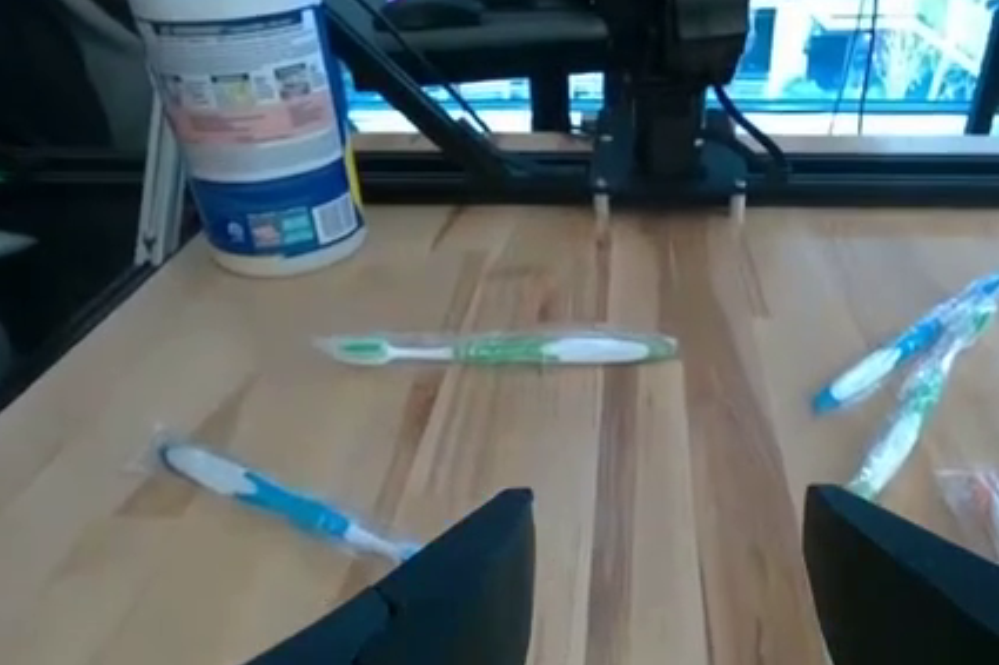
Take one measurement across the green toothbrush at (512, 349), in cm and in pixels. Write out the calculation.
Real size ~ 19.8 cm
Endpoints: (328, 353), (675, 346)
Size in the image = sqrt((675 - 328)**2 + (353 - 346)**2) = 347 px
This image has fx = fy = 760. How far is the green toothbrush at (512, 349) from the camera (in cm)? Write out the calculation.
Depth = focal length * real size / size in the image = 760 * 19.8 / 347 = 43.4 cm
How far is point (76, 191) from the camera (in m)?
0.614
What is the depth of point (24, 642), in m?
0.278
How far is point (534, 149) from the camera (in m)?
0.689
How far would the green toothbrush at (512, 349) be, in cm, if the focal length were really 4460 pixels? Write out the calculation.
Depth = focal length * real size / size in the image = 4460 * 19.8 / 347 = 254.5 cm
